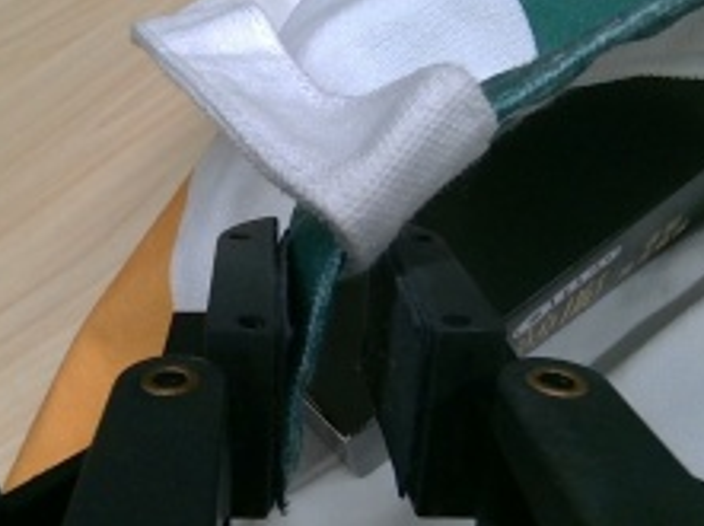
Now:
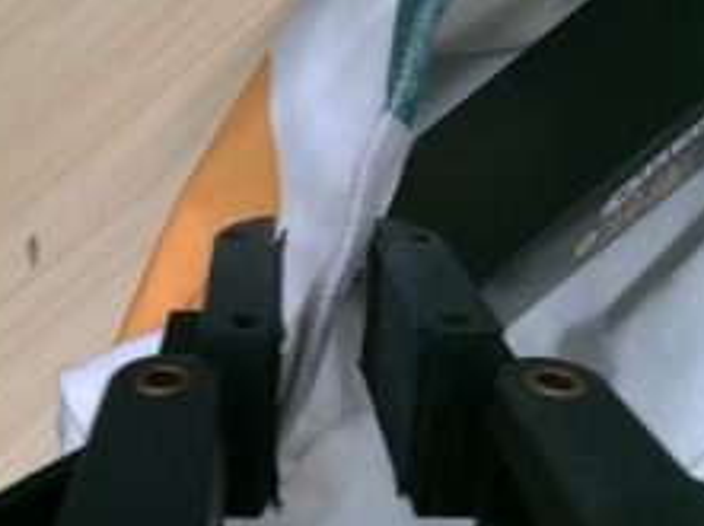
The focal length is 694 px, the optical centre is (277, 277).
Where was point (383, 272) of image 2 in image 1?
on the gripper
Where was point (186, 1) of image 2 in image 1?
[148, 68]
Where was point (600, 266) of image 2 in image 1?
hidden
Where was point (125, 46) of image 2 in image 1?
[84, 106]
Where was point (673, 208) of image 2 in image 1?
[585, 322]
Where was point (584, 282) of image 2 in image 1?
hidden
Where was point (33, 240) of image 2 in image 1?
out of view
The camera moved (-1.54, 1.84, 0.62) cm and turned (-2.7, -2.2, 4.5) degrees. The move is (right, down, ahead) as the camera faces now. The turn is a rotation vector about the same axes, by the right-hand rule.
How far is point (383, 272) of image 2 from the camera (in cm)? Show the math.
In image 1: it moves with the camera, so can't triangulate
Depth ≈ 10.0 cm
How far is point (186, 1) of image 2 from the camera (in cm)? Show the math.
In image 1: (148, 68)
Lens distortion: small
With the camera's turn undone = (148, 68) rotated by (2.7, 2.2, -4.5) degrees = (156, 43)
Shift in y = 43 - 1 = 42 px
Pixels from centre = 43 - 277 = -234 px
Depth = (focal length * move down - pixels from centre * move ahead) / shift = (694 * 1.84 - (-234) * 0.62) / 42 = (1276.96 - (-145.08)) / 42 = 1422.04 / 42 = 33.9 cm
